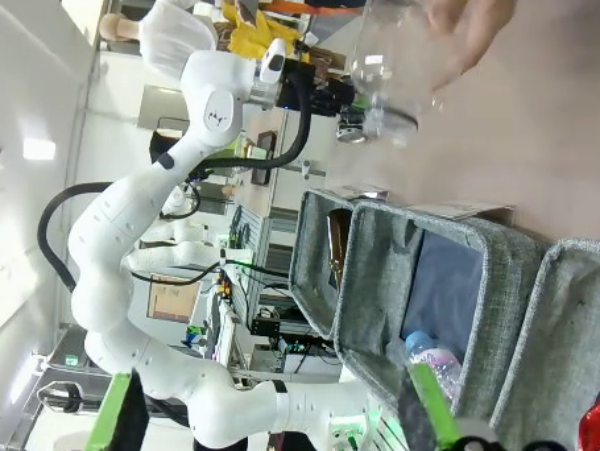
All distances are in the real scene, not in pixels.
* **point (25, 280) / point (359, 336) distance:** 434 cm
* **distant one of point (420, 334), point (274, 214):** point (274, 214)
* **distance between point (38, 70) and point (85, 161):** 196 cm
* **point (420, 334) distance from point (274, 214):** 184 cm
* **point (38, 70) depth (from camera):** 374 cm
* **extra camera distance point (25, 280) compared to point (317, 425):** 306 cm
